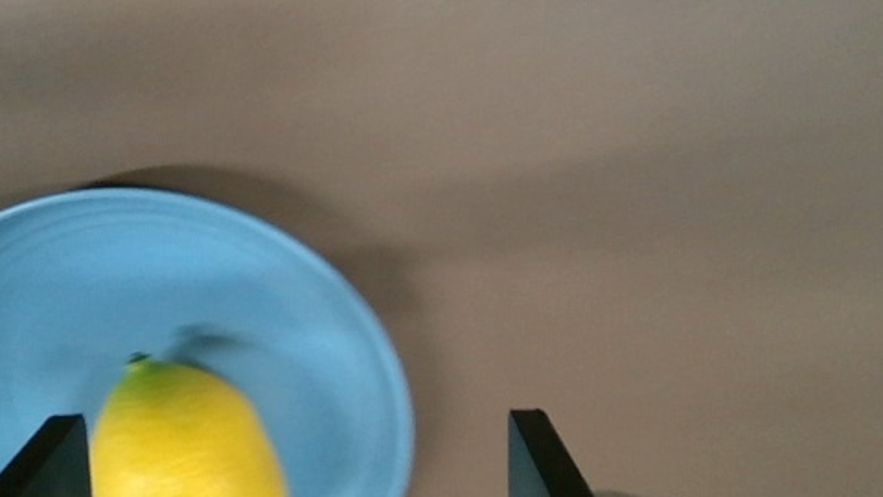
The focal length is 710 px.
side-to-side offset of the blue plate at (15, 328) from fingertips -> I need to move sideways to line up with the blue plate at (15, 328), and the move is 11.1 centimeters to the left.
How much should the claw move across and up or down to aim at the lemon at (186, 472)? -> Along its own axes, the gripper should go toward the lemon at (186, 472) by 4.1 centimeters to the left and 4.7 centimeters down.
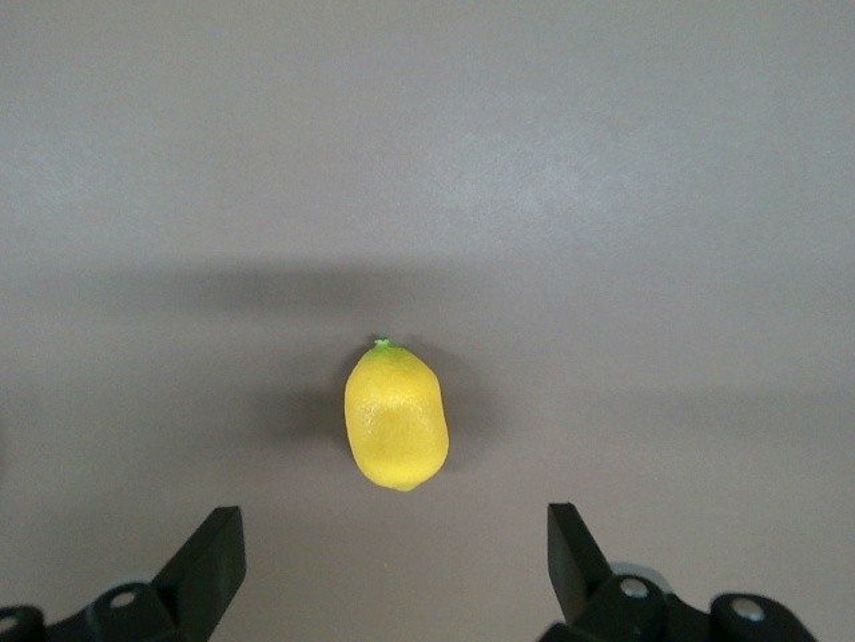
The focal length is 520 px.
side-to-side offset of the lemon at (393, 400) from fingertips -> I need to move sideways to line up with the lemon at (393, 400), and the move is 0.9 centimeters to the left.
